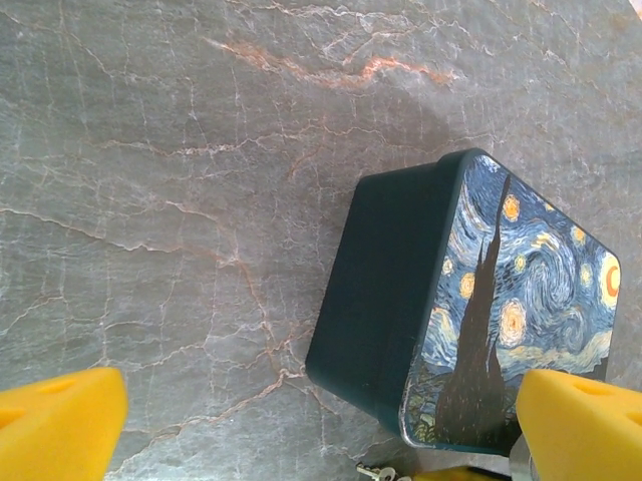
> How far ahead, along the approach direction, is the starry-night box at [401, 292] from the gripper fingers?
7.5 centimetres
> Is the starry-night box at [401, 292] left or right of the robot hand?
Right
